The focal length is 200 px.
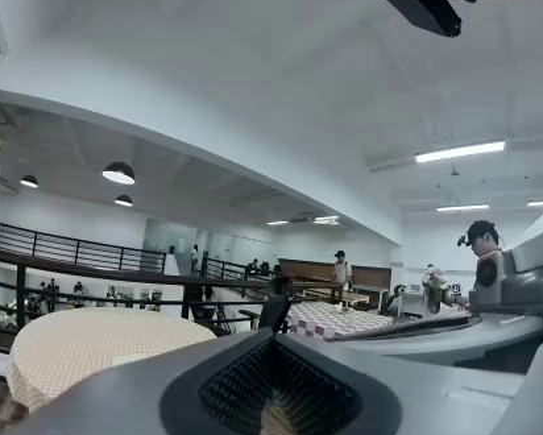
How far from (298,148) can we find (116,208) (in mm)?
7318

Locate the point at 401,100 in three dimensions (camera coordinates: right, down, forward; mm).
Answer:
(2102, -1944, 2696)

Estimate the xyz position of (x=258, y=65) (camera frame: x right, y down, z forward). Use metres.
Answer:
(-0.172, -2.176, 2.481)

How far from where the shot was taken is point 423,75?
84.49 inches

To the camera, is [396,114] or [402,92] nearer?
[402,92]

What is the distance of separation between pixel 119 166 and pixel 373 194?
5411 mm

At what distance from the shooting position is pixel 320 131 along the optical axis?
3440 mm

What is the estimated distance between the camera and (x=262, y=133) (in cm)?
252.1

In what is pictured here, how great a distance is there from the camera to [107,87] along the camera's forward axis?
52.13 inches

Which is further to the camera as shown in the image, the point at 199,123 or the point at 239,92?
the point at 239,92

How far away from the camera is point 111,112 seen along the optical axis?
135.1 centimetres

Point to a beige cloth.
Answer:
[81, 342]

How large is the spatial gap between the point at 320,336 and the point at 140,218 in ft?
26.55

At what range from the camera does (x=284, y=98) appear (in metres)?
2.95

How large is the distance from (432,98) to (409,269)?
5185 millimetres

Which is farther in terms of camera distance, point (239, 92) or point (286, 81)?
point (286, 81)

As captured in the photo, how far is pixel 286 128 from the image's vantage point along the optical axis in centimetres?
285.7

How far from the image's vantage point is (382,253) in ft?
20.62
